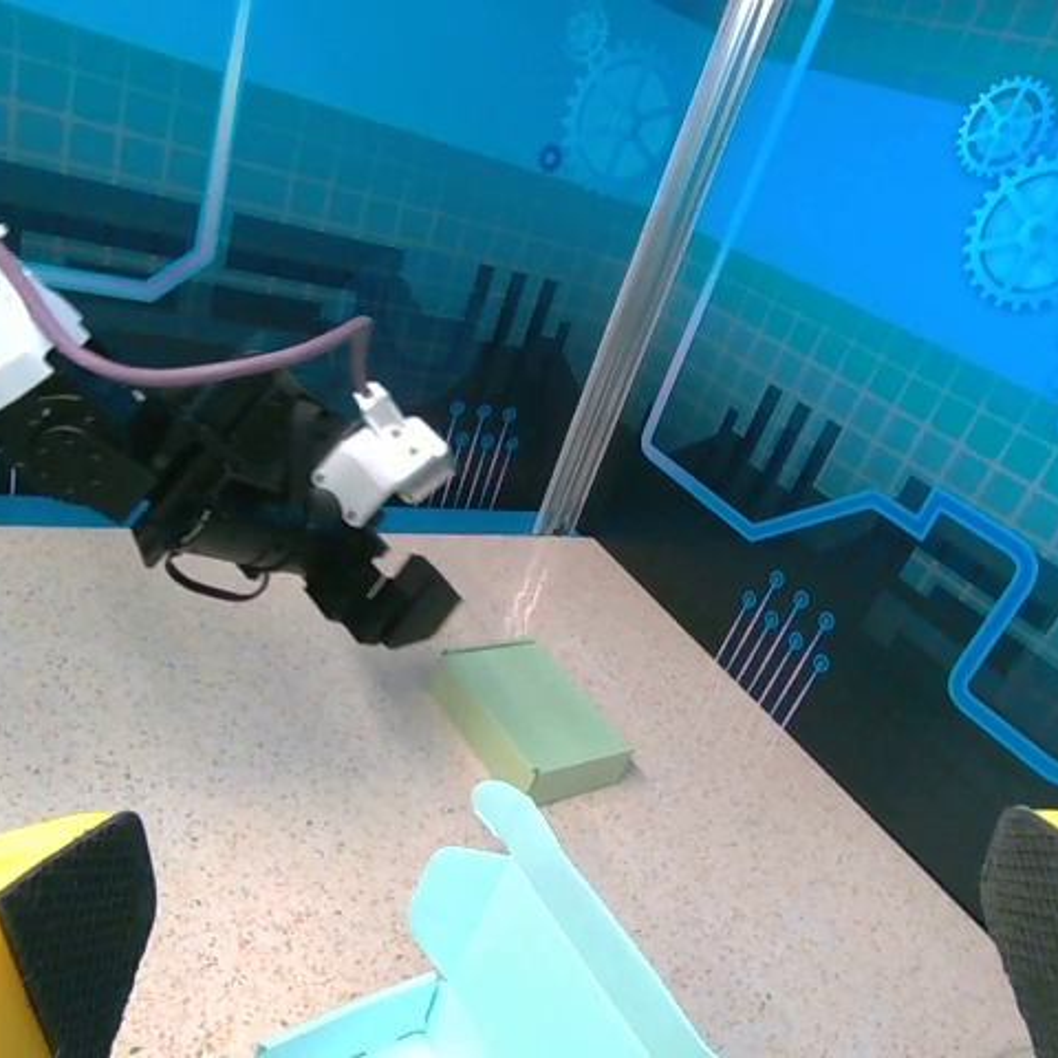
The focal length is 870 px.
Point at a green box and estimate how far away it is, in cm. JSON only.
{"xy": [532, 726], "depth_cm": 69.4}
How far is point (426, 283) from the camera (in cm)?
91.6
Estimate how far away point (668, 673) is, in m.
0.92
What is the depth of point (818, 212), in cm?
87.4
